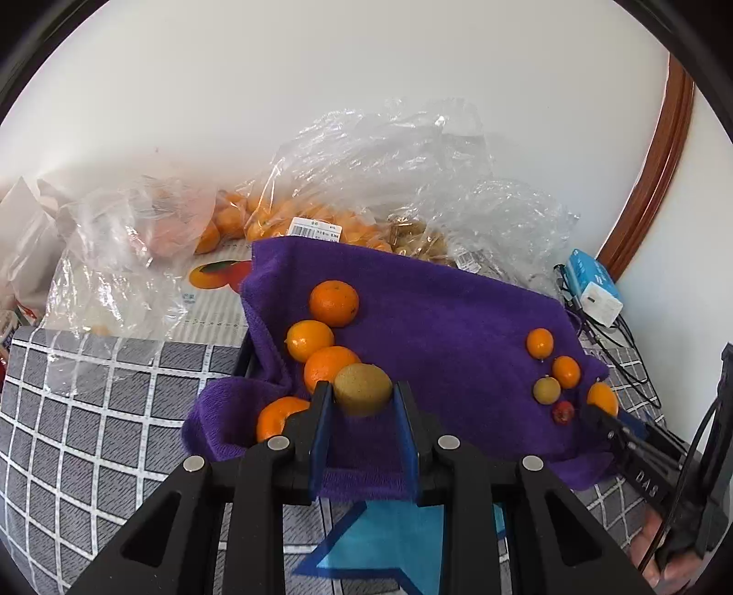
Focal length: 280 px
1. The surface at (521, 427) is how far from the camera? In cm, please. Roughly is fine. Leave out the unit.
20
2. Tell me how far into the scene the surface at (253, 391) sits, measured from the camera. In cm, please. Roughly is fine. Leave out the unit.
16
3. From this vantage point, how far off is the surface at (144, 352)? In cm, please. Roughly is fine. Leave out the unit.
17
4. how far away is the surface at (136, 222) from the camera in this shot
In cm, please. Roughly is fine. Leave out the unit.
19
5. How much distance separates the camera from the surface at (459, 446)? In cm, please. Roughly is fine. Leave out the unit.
7
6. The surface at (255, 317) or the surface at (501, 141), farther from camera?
surface at (501, 141)
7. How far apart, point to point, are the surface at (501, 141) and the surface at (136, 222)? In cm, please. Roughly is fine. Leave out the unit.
46
